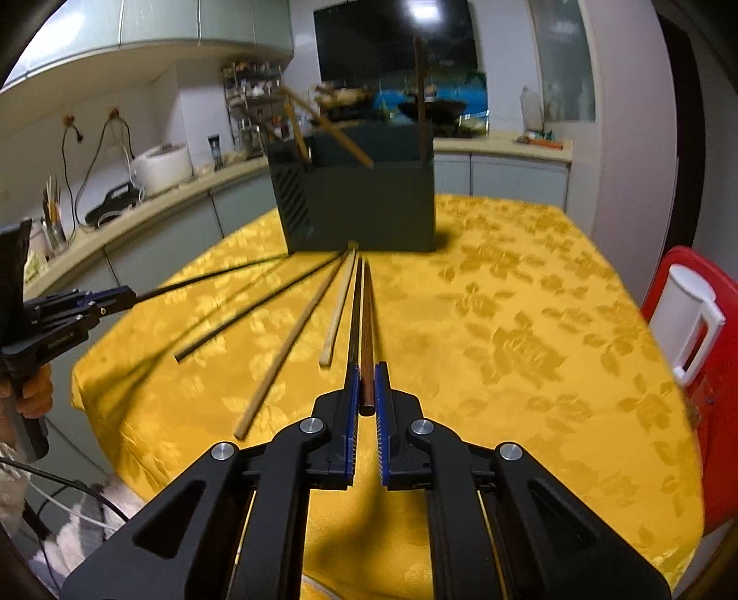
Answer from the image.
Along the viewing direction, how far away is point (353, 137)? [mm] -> approximately 320 mm
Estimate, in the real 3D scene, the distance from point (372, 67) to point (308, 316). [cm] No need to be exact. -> approximately 148 cm
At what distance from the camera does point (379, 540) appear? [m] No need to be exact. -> approximately 0.10 m
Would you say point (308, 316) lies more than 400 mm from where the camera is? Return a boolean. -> false
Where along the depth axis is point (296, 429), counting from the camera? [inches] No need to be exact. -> approximately 3 in
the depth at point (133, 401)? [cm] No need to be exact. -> approximately 18 cm
